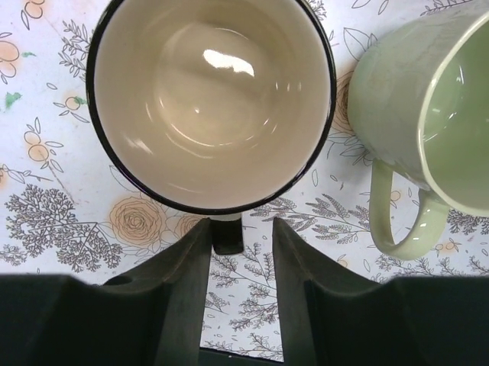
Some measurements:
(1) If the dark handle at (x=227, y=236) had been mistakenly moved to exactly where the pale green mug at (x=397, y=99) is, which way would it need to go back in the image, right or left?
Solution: left
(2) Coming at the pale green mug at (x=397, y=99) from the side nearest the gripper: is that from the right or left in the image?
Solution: left
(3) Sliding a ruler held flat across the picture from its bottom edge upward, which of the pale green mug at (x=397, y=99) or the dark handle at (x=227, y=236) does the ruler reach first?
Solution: the dark handle
